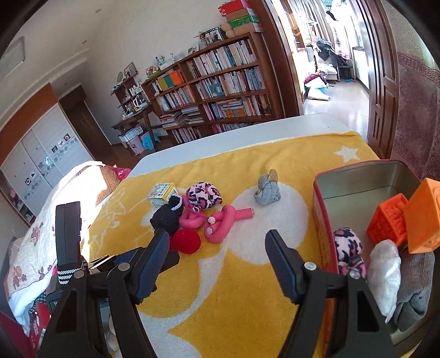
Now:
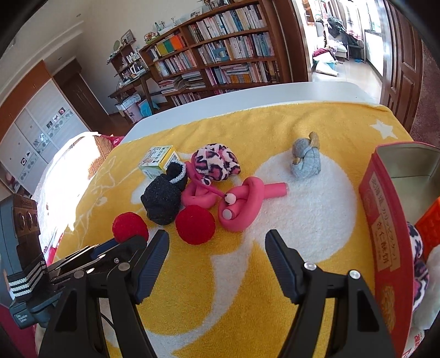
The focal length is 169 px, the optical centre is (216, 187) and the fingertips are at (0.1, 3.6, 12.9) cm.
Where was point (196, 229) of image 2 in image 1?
[188, 242]
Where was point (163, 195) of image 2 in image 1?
[166, 219]
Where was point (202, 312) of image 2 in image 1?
[191, 298]
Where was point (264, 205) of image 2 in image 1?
[237, 224]
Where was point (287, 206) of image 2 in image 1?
[253, 224]
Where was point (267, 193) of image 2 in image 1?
[237, 216]
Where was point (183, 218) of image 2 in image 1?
[179, 234]
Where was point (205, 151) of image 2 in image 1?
[195, 188]
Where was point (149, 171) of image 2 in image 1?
[155, 202]
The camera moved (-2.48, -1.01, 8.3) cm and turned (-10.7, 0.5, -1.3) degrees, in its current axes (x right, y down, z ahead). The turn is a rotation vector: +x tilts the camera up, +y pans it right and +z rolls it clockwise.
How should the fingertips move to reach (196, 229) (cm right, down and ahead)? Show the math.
In image 1: (188, 242)
Lens distortion: too large to triangulate
Depth ≈ 16.0 cm
Right of the camera ≈ -2.0 cm
Down from the camera ≈ 4.1 cm
From the fingertips = (right, down, depth) - fingertips = (-2.0, 4.1, 16.0) - (0.1, 3.6, 12.9) = (-2.1, 0.5, 3.1) cm
Is that point where the fingertips would close? no
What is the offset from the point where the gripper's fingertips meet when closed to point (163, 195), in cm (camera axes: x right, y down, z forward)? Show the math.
In image 1: (166, 219)
Lens distortion: small
Without the rotation = (166, 219) rotated by (10.7, -0.5, 1.3) degrees = (165, 186)
Shift in y = 186 - 195 = -9 px, too small to triangulate
Depth ≈ 18.9 cm
Right of the camera ≈ -6.2 cm
Down from the camera ≈ 0.9 cm
From the fingertips = (right, down, depth) - fingertips = (-6.2, 0.9, 18.9) - (0.1, 3.6, 12.9) = (-6.3, -2.7, 6.0) cm
Is that point where the fingertips would close? no
